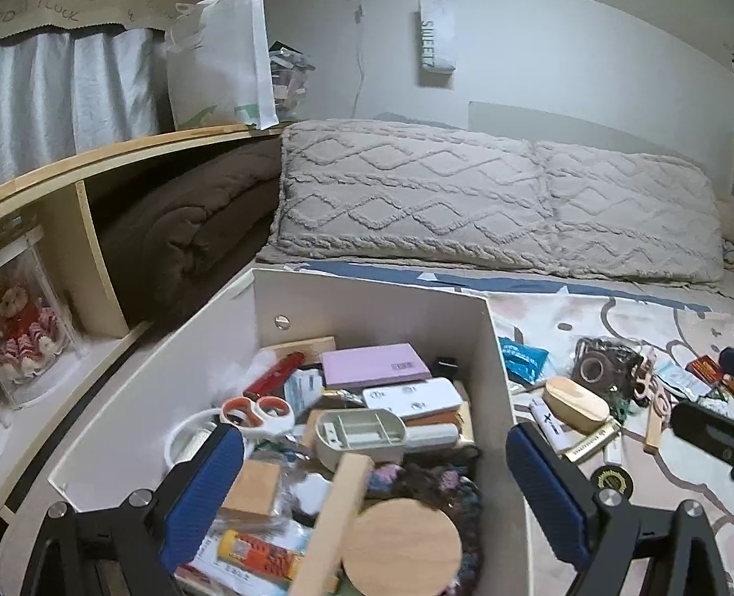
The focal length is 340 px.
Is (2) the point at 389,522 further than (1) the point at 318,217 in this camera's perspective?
No

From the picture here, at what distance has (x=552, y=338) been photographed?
0.441 metres

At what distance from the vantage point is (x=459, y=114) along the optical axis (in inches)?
42.33

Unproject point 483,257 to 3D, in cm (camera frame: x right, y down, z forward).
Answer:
(24.7, -9.0, 69.2)

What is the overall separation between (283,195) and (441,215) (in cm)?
36.1

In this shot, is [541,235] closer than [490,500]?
No

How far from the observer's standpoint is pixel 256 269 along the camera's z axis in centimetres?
36.7

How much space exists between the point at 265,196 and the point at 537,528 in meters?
0.736

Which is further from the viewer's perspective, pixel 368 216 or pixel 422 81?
pixel 422 81

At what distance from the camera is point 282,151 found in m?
0.763

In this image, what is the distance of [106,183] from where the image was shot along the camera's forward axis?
1.676ft

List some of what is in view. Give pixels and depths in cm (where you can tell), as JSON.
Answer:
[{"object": "white remote", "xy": [411, 396], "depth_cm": 28.3}, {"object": "round wooden lid", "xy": [403, 544], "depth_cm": 14.8}, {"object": "wooden shelf", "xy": [62, 176]}, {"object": "brown blanket", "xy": [183, 220], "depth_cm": 45.2}, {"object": "white box", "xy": [376, 308], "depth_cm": 36.3}]

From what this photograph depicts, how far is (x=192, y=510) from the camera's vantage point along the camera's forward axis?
0.219ft

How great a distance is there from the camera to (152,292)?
0.428 metres

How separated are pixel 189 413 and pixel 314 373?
13.0 centimetres

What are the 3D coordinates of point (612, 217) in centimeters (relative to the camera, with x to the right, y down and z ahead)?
(62.1, -22.3, 68.0)

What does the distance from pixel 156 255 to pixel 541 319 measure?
0.584m

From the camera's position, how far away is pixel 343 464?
185mm
